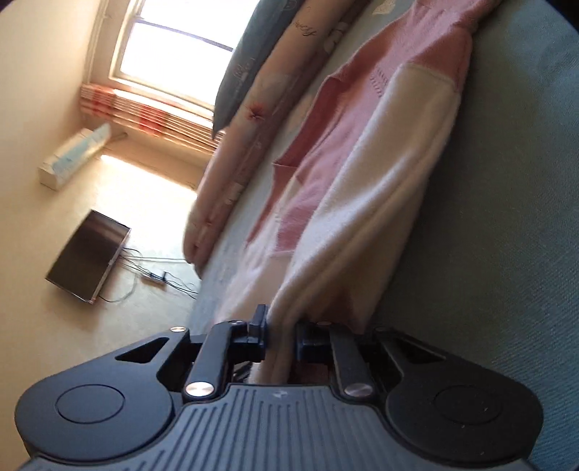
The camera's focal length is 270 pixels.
**Question:** Is the spot at pixel (118, 267) or the spot at pixel (122, 177) the nearer one? Reply in plain English.
**Answer:** The closer one is the spot at pixel (118, 267).

**Question:** I need the actual distance from the spot at pixel (118, 267) to the dark flat panel @ (87, 257), not the on-screen one. Reply in plain English.
**Answer:** I get 0.27 meters.

**Question:** How much further from the camera does the spot at pixel (110, 174) appear to be than the spot at pixel (94, 320)? Reply in plain English.
**Answer:** It's 0.71 meters deeper.

**Question:** Tell me the distance from the camera to the spot at pixel (128, 174). Reply in plain English.
**Answer:** Maybe 2.31 meters.

**Question:** What's the z-distance of the dark flat panel @ (87, 257) from the camera? Reply in plain English.
**Answer:** It's about 1.60 meters away.

